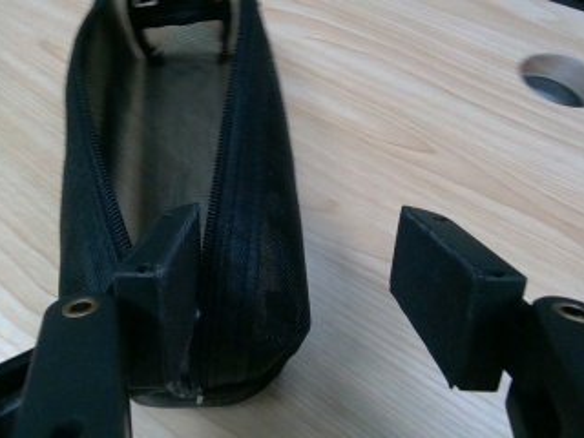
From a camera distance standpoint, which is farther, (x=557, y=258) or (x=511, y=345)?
(x=557, y=258)

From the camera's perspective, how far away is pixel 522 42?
27.4 cm

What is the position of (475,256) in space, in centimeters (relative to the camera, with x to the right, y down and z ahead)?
(3.5, 0.7, 8.0)

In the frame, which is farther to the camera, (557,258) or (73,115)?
(557,258)

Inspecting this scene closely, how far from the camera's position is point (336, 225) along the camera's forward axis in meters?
0.186

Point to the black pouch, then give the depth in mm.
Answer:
[174, 183], 189 mm

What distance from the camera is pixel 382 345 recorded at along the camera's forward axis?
158mm

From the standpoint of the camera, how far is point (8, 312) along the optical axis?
15.0 cm

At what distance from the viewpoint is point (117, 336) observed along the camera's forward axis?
60mm

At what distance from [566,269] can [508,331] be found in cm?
13.4

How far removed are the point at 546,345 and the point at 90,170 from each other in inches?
4.54

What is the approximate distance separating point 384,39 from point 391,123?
7.8 cm

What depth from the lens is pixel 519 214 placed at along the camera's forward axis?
0.197 m

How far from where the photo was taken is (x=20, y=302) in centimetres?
15.2

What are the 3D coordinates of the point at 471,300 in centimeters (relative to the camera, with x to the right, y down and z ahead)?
(3.3, 1.5, 7.5)

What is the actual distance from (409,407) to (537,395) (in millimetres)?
88

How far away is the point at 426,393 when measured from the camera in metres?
0.150

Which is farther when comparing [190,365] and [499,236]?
[499,236]
